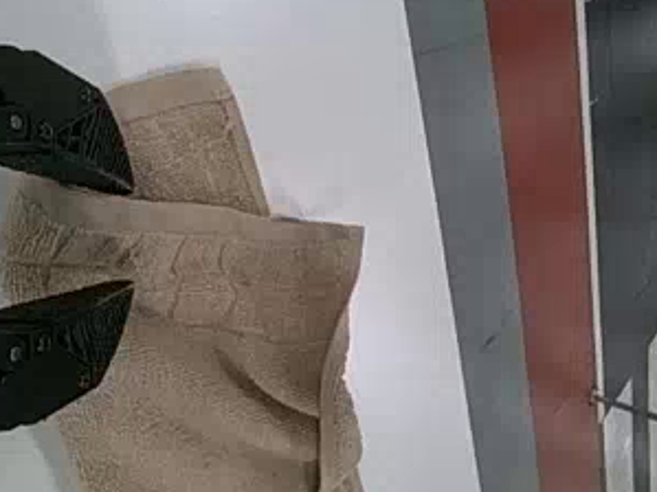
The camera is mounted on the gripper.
From the point at (x=510, y=91), how far is the point at (x=223, y=312)?
Options: 2.07 m | 5.57 m | 3.40 m | 9.14 m
2.07 m
How far from the camera would you say the point at (x=91, y=440) is?
Options: 0.24 m | 0.49 m
0.24 m
The point at (x=581, y=370) or the point at (x=223, y=312), farther from camera?
Options: the point at (x=223, y=312) | the point at (x=581, y=370)
the point at (x=581, y=370)
Of the point at (x=605, y=418) and the point at (x=510, y=91), which is a longer way from the camera?
Options: the point at (x=510, y=91) | the point at (x=605, y=418)
the point at (x=605, y=418)
If you measured straight from the point at (x=605, y=418) to the point at (x=91, y=440) with a ruler, what would you get?
Options: 3.87 m | 30.61 m | 15.36 m | 7.71 m
3.87 m
From this vantage point, how far off is the point at (x=455, y=280)?
Options: 1.28 m | 1.90 m
1.90 m
